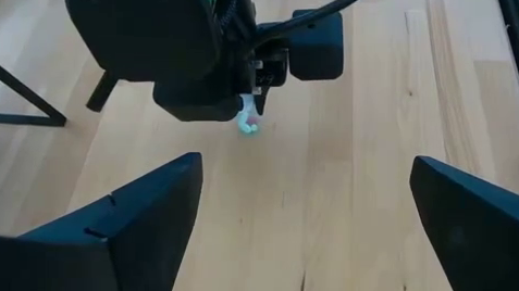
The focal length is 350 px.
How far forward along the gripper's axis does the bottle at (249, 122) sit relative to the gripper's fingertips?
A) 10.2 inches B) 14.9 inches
A)
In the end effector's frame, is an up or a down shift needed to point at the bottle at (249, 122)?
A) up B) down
B)
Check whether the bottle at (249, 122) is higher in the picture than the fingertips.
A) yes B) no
A)
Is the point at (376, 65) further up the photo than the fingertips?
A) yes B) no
A)
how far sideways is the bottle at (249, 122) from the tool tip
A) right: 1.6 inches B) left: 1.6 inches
B)
